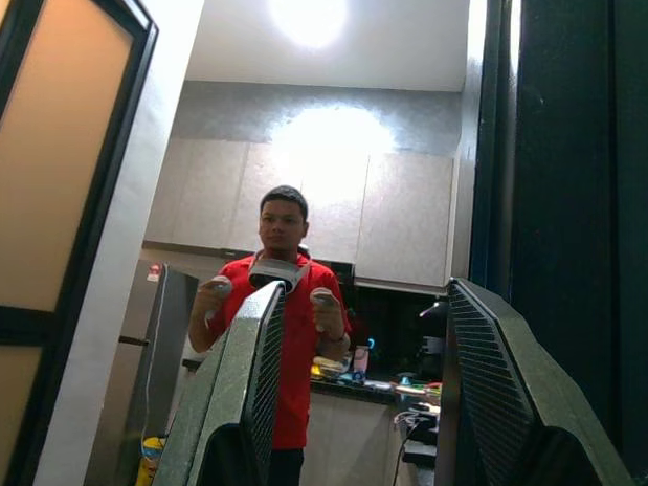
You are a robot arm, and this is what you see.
Of the point at (321, 341) and the point at (567, 419), the more distant from the viewpoint is the point at (321, 341).
The z-distance from the camera to the point at (108, 17) is 1154 millimeters.
A straight line from the point at (567, 419) to the point at (203, 447) would be 59 millimeters long.
The estimated depth of the point at (72, 359) from the camera is 1122 millimeters.
Seen from the camera, the point at (70, 324) lies at a depth of 1102 millimeters.
The distance between the lens and the point at (510, 357) is 81 millimeters.
